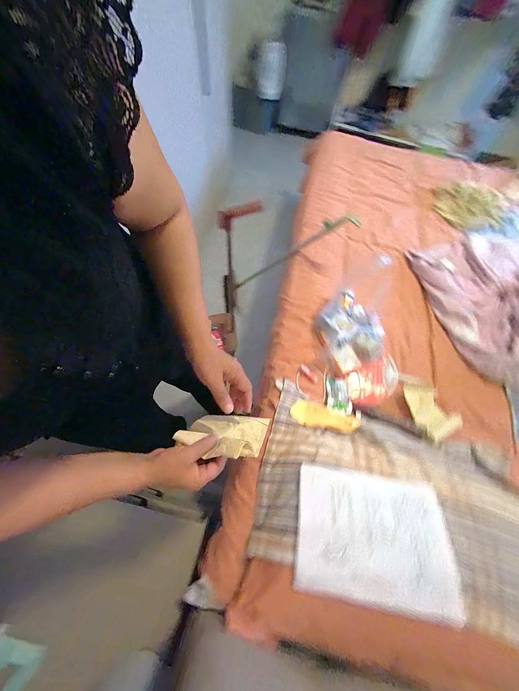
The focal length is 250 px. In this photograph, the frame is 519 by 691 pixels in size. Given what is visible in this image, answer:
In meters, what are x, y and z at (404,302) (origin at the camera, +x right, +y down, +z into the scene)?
(0.595, -0.176, 1.045)

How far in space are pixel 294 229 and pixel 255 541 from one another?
1523 mm

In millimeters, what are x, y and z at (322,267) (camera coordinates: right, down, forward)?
(245, -306, 996)

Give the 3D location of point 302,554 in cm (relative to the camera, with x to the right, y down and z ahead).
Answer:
(8.2, 39.4, 47.9)

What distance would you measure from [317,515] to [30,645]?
644 mm

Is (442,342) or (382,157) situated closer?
(442,342)

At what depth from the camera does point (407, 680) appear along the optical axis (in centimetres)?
44.6

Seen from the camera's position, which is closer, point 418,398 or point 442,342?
point 418,398

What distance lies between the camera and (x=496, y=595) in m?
0.469

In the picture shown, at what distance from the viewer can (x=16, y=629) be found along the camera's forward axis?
521 mm

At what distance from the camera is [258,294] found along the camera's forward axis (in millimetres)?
1535

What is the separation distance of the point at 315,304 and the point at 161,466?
71.5 centimetres

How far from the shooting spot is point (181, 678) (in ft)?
1.575

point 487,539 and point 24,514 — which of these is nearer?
point 24,514

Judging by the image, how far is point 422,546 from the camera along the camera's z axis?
1.590 ft

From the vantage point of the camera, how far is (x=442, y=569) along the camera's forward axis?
465 millimetres

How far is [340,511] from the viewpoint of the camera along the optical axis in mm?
523

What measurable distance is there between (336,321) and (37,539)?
980 millimetres

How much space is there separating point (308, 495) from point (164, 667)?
16.84 inches

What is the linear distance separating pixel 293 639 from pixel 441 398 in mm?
820

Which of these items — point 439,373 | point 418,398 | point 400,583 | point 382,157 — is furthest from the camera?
point 382,157

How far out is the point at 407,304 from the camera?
104.1 centimetres

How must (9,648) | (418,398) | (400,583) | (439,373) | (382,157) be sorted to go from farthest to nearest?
(382,157), (439,373), (418,398), (9,648), (400,583)
